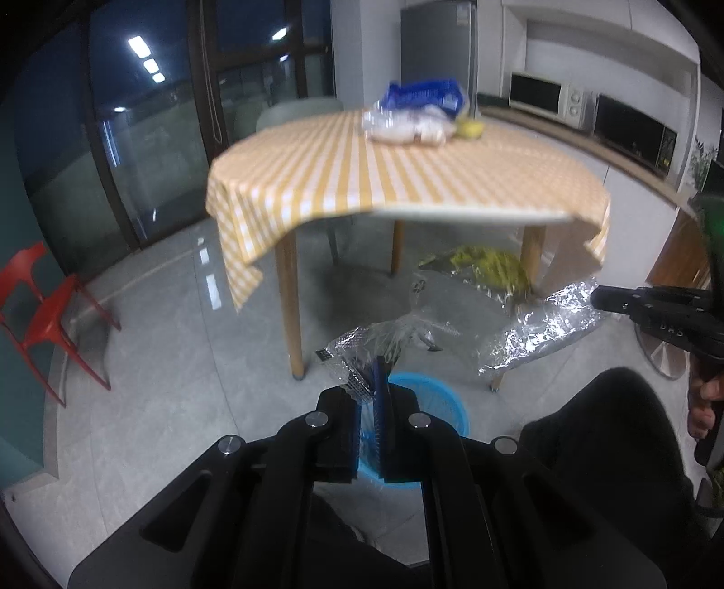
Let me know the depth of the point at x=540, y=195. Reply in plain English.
The point at x=540, y=195 lies at roughly 249 mm from the camera.
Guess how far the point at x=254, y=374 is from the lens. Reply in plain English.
Looking through the camera, the point at x=254, y=374 is about 911 mm away.
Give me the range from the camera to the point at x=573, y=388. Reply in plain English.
The point at x=573, y=388 is at a depth of 792 mm.
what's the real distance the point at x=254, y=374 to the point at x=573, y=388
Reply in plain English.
The Euclidean distance from the point at x=254, y=374 to the point at x=573, y=388 measures 1182 mm.
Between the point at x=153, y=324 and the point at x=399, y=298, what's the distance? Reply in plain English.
Straight-line distance, the point at x=153, y=324 to the point at x=399, y=298: 1210 mm.
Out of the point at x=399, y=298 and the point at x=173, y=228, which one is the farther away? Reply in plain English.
Comparing the point at x=173, y=228 and the point at x=399, y=298, the more distant object is the point at x=173, y=228.
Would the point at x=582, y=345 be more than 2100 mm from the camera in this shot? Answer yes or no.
No
